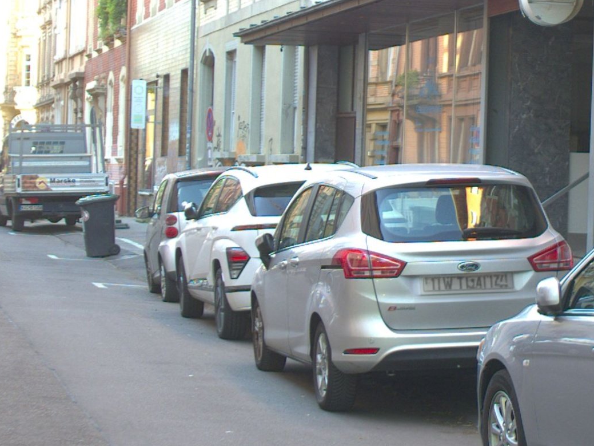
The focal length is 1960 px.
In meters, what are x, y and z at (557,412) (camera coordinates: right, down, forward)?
(1.15, 0.83, 8.70)

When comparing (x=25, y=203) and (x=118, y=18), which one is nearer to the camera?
(x=25, y=203)

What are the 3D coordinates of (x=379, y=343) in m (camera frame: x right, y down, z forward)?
(0.51, 0.74, 12.20)

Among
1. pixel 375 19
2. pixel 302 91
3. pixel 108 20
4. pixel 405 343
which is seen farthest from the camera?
pixel 108 20

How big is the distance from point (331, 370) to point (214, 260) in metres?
6.59

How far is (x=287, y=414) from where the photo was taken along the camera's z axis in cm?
1261

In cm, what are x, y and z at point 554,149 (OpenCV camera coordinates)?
(279, -80, 2119)

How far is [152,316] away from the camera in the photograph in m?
20.4

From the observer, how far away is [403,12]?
2406 centimetres

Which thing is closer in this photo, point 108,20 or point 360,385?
point 360,385

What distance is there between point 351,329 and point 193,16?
34986 mm

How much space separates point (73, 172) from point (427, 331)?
106ft

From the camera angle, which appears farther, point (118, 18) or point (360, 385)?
point (118, 18)

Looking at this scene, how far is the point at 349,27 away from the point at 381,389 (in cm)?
1489

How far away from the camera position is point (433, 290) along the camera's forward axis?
12254 mm

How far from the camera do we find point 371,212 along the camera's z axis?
41.1 ft

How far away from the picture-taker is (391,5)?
2314 centimetres

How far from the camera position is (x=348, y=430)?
475 inches

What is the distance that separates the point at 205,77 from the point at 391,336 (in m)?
33.9

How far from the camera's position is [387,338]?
1220 centimetres

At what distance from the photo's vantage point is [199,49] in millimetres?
45610

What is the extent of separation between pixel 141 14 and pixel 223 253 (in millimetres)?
38674

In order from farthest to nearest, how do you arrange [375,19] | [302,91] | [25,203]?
1. [25,203]
2. [302,91]
3. [375,19]
